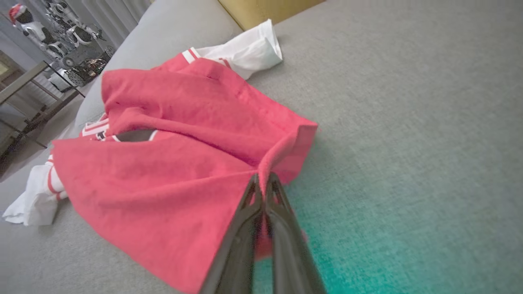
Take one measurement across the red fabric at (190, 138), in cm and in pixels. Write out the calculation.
Real span ≈ 16.4 cm
Edge pixels: (112, 243), (237, 75)
Apparent span = √((237 - 112)² + (243 - 75)²) = 209 px
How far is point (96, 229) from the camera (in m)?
0.138
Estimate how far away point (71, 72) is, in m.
2.452
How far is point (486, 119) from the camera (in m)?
0.114
